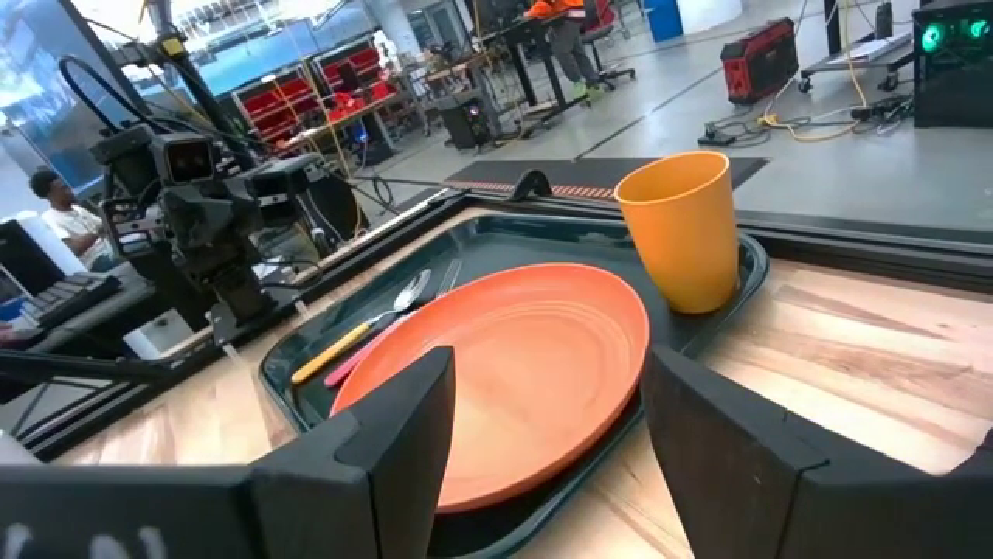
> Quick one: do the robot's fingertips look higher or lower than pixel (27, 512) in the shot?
Higher
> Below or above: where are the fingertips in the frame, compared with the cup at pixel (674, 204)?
Below
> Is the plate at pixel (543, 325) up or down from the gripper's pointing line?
Down
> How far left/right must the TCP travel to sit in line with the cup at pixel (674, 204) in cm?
Right 9.8 cm
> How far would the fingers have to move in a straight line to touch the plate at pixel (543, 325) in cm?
32.3 cm
